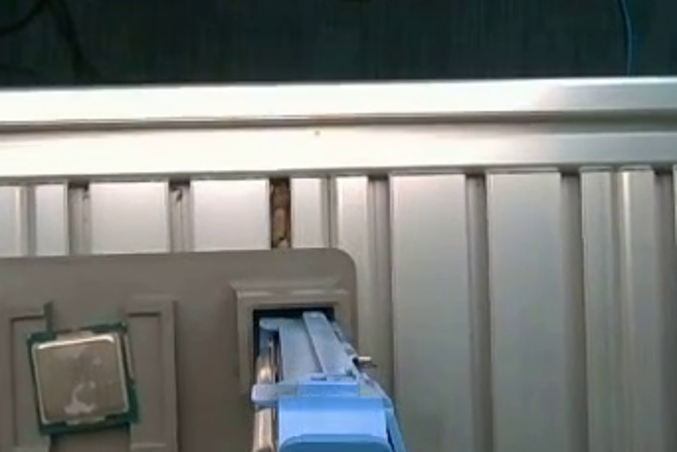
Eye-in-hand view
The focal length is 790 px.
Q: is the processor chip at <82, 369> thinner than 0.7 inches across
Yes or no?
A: no
